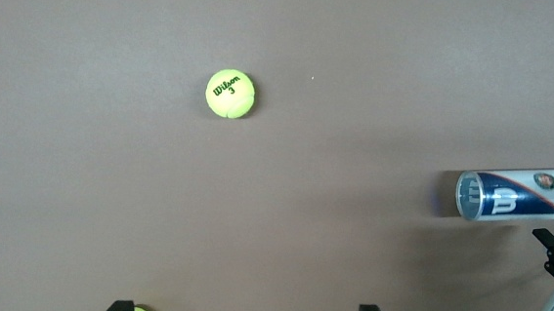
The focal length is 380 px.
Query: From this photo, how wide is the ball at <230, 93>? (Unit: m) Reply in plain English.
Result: The real width of the ball at <230, 93> is roughly 0.068 metres.
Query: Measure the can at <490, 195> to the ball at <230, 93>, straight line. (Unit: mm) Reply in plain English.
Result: The distance separating the can at <490, 195> and the ball at <230, 93> is roughly 367 millimetres.
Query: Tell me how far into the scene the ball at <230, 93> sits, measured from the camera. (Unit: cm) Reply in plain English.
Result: Along the camera's viewing axis, the ball at <230, 93> is 51.6 centimetres out.
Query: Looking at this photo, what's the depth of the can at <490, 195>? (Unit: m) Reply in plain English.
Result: The estimated depth of the can at <490, 195> from the camera is 0.486 metres.
